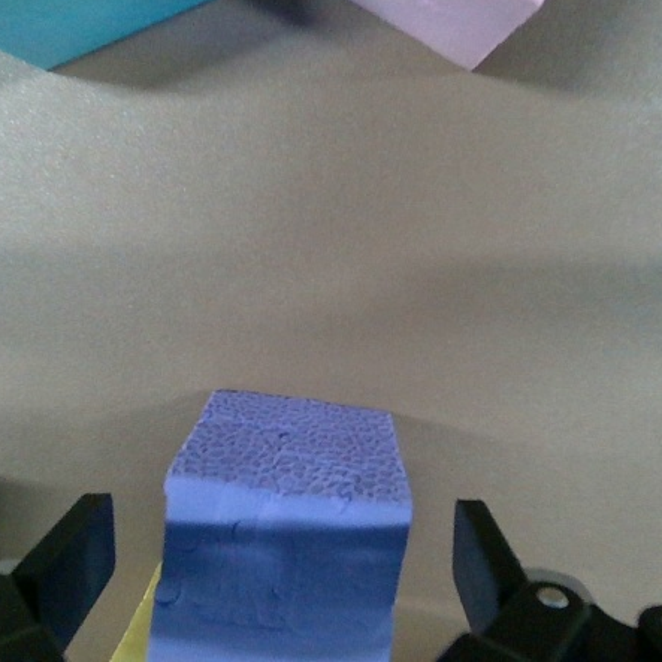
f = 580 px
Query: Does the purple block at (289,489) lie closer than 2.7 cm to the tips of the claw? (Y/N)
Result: N
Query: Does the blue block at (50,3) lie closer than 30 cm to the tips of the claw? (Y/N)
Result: Y
